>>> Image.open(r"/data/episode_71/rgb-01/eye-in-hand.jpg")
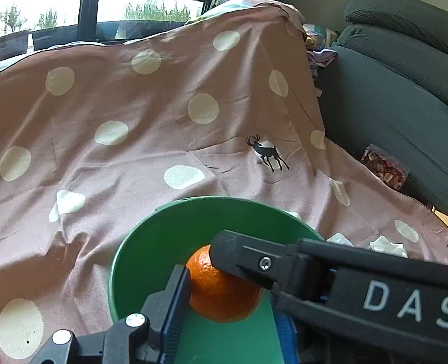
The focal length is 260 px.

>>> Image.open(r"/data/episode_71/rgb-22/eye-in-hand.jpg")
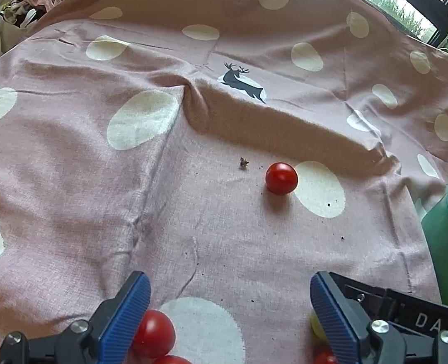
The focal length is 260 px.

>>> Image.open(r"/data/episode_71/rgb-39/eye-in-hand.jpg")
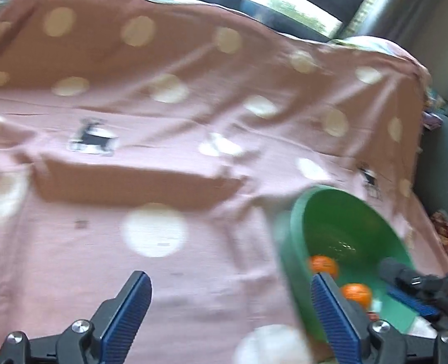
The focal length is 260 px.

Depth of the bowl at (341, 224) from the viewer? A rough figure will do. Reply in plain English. It's roughly 329 millimeters from the lens.
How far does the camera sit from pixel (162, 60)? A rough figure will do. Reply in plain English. Approximately 469 millimeters.
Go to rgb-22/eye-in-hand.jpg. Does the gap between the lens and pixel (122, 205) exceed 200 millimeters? nope
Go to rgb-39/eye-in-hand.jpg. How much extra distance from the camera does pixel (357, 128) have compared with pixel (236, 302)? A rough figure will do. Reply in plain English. 338 millimeters, approximately.
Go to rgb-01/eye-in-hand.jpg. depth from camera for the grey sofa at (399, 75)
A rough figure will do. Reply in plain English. Somewhere near 607 millimeters.
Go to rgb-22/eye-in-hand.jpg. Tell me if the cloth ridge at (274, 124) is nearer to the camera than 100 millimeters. nope
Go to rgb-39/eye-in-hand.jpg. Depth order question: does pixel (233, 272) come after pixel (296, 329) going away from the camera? yep
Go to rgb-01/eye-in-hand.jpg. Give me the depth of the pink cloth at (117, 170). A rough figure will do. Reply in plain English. It's 399 millimeters away.
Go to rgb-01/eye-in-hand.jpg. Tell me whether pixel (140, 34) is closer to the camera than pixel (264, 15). nope
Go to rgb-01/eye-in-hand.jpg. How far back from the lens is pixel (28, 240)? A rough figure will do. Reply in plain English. The depth is 242 millimeters.
